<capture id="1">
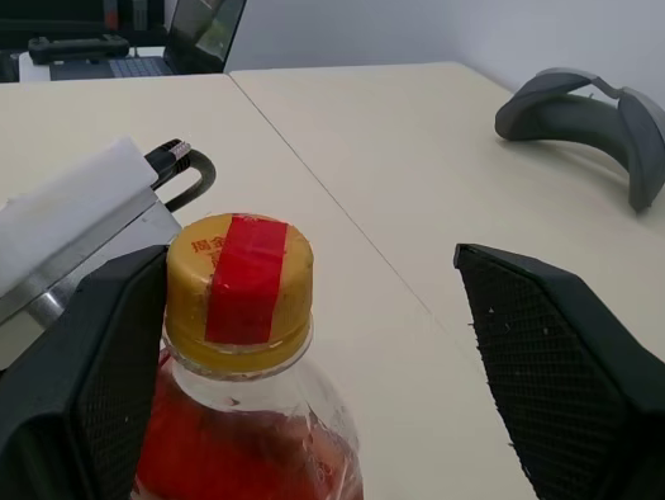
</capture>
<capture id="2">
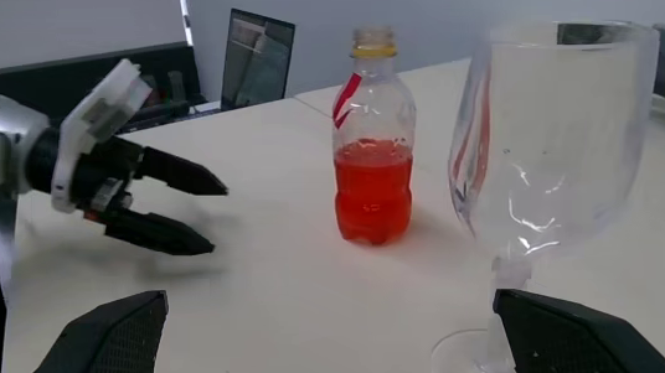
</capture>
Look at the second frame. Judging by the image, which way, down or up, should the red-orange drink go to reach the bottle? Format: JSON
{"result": "up"}
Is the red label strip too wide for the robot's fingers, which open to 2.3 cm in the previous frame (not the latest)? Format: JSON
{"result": false}
